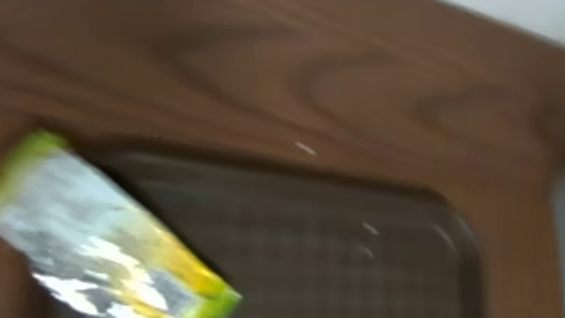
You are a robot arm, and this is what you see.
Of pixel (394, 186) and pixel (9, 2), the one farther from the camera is pixel (394, 186).
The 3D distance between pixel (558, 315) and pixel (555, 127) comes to one hundred seventy-four millimetres.
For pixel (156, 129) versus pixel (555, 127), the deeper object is pixel (555, 127).
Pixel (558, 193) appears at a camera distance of four hundred ninety-five millimetres.
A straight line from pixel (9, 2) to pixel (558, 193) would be four hundred forty millimetres long.
